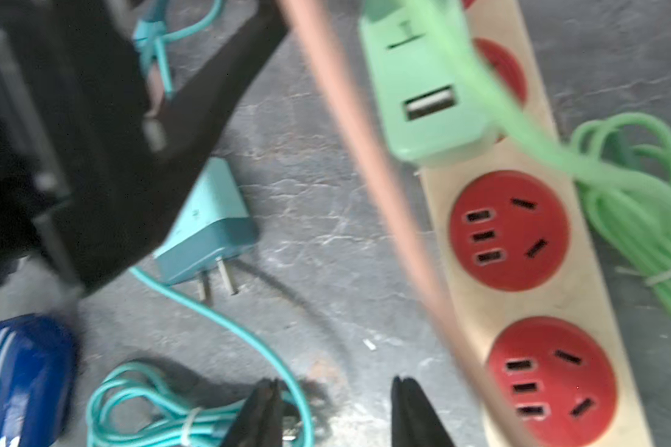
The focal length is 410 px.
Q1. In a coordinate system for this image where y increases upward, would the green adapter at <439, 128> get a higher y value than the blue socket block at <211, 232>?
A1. yes

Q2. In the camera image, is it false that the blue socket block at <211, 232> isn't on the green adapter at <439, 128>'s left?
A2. yes

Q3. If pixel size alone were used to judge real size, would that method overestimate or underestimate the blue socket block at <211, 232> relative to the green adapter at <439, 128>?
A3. underestimate

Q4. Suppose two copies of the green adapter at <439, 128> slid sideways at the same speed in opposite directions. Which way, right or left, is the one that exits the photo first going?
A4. right

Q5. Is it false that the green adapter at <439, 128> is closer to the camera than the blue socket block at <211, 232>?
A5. no

